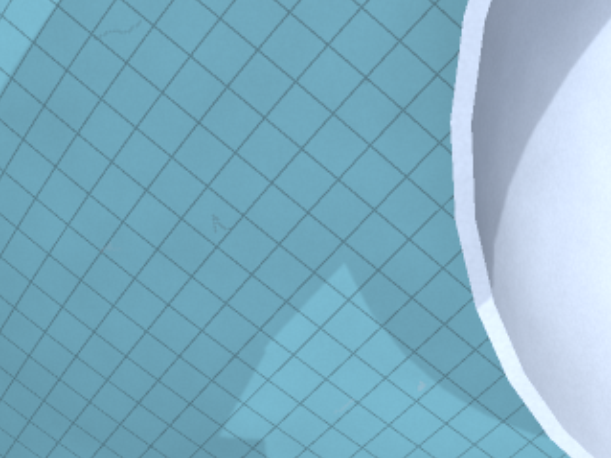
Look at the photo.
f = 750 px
Find out if the surface at <491, 328> is farther than 7 centimetres from the camera yep
From the camera, how far is the surface at <454, 127>? 10.5 centimetres
In this picture, how far from the camera is the surface at <514, 66>? 13.0 centimetres
Let me know the depth of the surface at <236, 278>. 19.4 centimetres
Which is the closer of the two, the surface at <121, 91> or the surface at <510, 322>? the surface at <510, 322>
How far is the surface at <236, 278> to the surface at <514, 66>? 9.5 centimetres
